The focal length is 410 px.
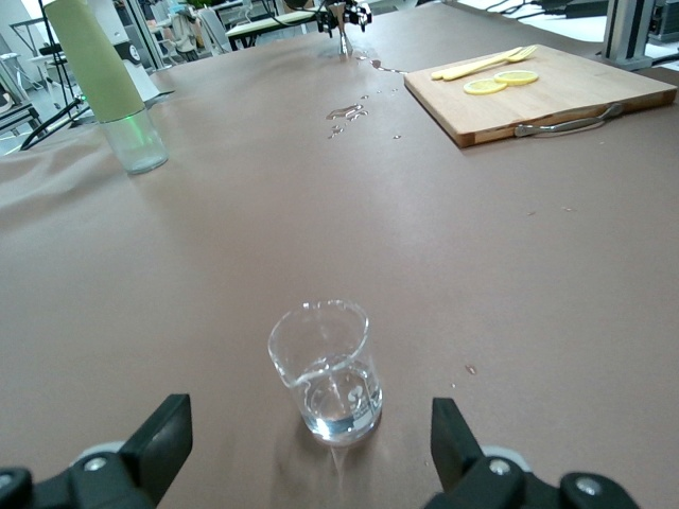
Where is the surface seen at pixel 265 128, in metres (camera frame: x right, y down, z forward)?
(-0.128, -0.212, 0.684)

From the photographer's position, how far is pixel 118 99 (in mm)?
579

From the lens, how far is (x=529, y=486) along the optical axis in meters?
0.101

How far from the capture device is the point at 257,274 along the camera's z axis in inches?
13.57

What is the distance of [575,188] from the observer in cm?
35.1

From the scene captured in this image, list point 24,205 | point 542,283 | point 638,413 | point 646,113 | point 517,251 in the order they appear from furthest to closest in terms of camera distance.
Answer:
point 24,205 > point 646,113 > point 517,251 > point 542,283 > point 638,413

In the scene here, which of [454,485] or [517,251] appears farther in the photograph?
[517,251]

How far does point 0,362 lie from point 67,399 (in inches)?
3.87

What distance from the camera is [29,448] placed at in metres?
0.245

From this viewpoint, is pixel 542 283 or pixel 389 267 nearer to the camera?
pixel 542 283

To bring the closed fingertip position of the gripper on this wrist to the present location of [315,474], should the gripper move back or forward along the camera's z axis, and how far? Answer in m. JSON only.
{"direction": "forward", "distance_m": 0.032}

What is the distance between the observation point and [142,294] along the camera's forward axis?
0.355m

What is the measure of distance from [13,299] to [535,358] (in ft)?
1.505

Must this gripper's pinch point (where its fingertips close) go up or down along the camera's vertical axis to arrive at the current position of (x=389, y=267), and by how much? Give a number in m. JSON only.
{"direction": "up", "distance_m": 0.051}

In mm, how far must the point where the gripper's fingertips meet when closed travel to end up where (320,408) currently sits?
37

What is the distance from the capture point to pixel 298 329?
27.6 centimetres

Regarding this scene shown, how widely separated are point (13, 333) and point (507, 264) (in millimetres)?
407

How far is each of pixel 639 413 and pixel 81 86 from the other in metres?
0.701

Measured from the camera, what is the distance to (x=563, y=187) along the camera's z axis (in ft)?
1.167

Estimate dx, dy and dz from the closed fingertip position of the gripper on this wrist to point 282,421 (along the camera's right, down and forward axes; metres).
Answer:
(-0.022, 0.031, 0.060)

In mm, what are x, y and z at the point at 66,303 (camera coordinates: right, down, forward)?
(-250, 43, 368)

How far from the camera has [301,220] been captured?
405mm

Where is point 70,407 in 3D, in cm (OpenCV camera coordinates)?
(-17.7, 9.9, 26.4)

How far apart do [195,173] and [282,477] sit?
0.478m

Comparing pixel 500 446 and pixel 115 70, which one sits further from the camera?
pixel 115 70

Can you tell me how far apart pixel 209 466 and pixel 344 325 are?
11.3cm

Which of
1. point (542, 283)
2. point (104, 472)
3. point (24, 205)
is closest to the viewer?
point (104, 472)
